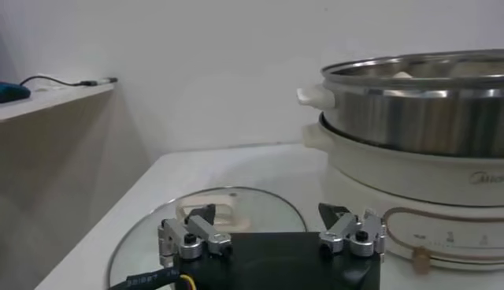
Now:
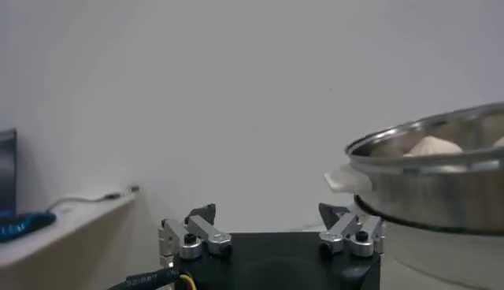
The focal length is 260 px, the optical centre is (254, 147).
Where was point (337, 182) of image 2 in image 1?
[305, 96]
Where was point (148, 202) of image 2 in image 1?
[126, 95]
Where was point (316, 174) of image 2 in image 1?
[294, 95]
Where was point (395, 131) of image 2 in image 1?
[373, 63]
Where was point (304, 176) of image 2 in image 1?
[282, 95]
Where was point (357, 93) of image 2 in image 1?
[352, 19]
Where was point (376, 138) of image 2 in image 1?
[353, 66]
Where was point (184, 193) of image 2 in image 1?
[163, 92]
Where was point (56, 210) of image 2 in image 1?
[29, 85]
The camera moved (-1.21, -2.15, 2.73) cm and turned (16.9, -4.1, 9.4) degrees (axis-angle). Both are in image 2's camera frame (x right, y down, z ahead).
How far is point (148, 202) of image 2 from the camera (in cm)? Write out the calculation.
In image 1: (126, 95)
Lens distortion: small
Without the rotation = (126, 95) rotated by (-16.9, 4.1, -9.4) degrees = (148, 192)
Disparity in y = 192 - 202 = -10 px
Pixels from centre = 192 - 147 = 45 px
Depth = (focal length · move down - pixels from centre · move ahead) / disparity = (260 · (-2.15) - 45 · 2.73) / (-10) = (-559 - 122.85) / (-10) = -681.85 / (-10) = 68.2 cm
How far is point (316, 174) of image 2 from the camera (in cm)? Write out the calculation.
In image 1: (294, 95)
Lens distortion: small
Without the rotation = (294, 95) rotated by (-16.9, 4.1, -9.4) degrees = (310, 165)
Disparity in y = 165 - 174 = -9 px, too small to triangulate
Estimated depth ≈ 65.4 cm
